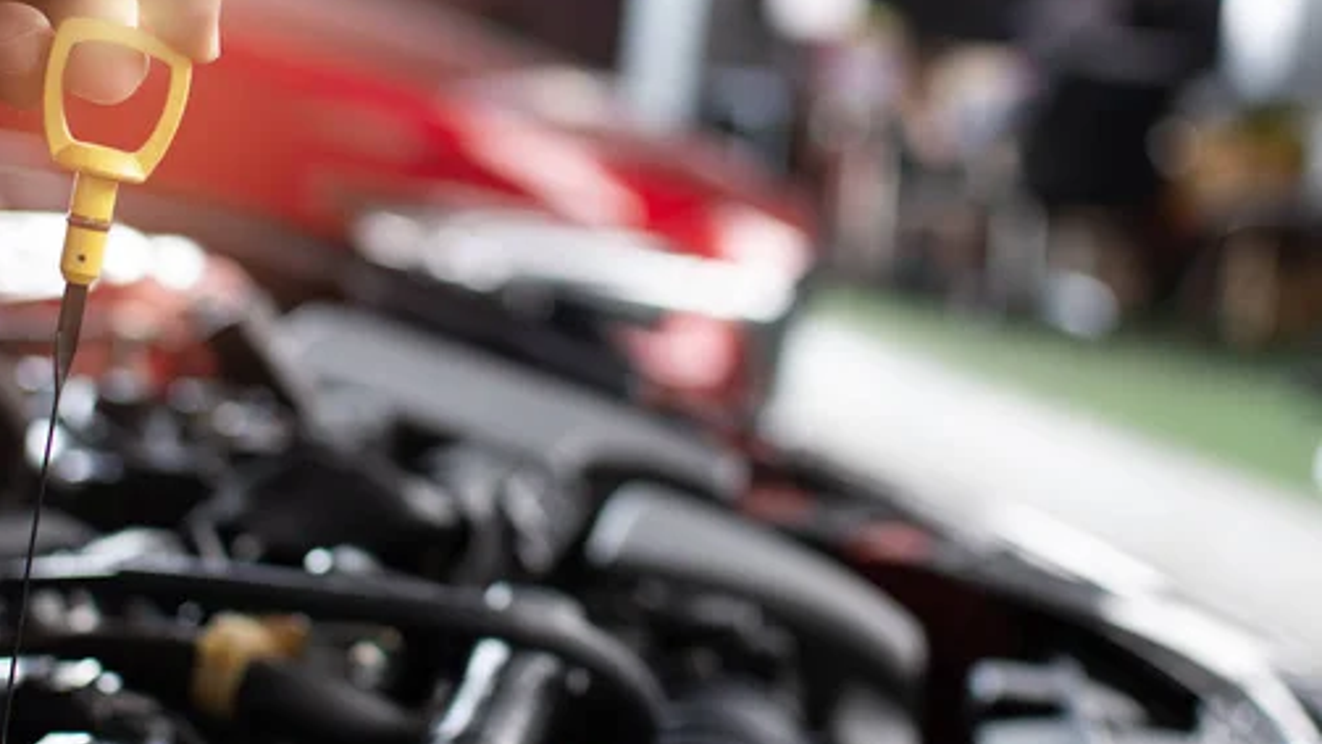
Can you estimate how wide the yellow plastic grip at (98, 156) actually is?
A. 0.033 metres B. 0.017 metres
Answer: A.
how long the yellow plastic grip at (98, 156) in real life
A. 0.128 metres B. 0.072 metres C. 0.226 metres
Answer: B.
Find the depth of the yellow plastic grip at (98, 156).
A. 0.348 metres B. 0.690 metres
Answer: B.
